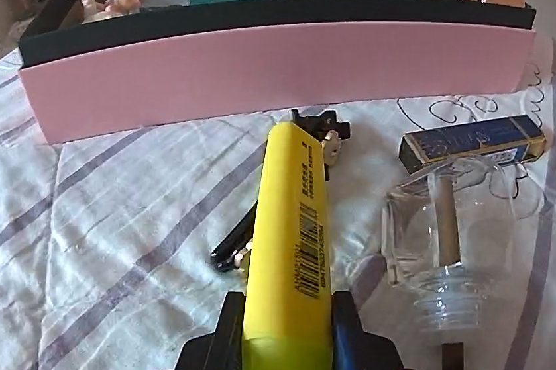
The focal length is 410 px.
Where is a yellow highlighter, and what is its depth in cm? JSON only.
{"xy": [287, 344], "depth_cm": 9.4}
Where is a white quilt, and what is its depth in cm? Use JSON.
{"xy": [18, 273], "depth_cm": 13.0}
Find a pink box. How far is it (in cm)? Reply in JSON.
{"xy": [279, 67], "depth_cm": 18.6}
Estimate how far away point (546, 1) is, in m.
1.431
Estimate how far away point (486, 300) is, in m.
0.130
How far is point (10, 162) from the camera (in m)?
0.171
